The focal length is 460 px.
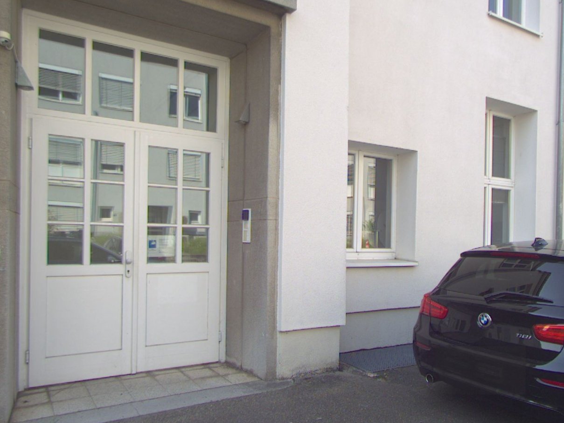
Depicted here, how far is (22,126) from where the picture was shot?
13.4 feet

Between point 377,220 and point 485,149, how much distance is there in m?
2.32

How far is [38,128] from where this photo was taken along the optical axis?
13.5ft

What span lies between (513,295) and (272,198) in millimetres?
2255

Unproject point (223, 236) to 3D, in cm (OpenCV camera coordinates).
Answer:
(-64, 27, 504)

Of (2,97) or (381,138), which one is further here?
(381,138)

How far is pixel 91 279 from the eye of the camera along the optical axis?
431 centimetres

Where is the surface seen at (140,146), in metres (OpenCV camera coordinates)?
(-1.39, -0.61, 4.59)

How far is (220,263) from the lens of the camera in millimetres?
4997

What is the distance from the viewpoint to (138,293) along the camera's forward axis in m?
4.54

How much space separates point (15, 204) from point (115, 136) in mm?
1051

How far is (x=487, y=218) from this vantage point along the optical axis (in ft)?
28.3

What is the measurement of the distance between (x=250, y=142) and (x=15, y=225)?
2243 millimetres

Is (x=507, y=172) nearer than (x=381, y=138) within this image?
No

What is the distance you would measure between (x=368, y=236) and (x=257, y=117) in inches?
121

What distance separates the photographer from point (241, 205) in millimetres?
4737

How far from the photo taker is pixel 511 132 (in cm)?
798

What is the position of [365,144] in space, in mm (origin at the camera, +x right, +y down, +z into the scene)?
(1111, -844, 6146)

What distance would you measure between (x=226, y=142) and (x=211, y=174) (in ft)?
1.28

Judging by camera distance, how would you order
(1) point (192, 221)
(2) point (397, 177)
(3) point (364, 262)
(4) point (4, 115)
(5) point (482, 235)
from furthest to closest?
(5) point (482, 235), (2) point (397, 177), (3) point (364, 262), (1) point (192, 221), (4) point (4, 115)

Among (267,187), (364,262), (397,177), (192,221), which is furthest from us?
(397,177)

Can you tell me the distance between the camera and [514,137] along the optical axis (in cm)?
795

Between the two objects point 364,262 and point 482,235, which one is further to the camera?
point 482,235
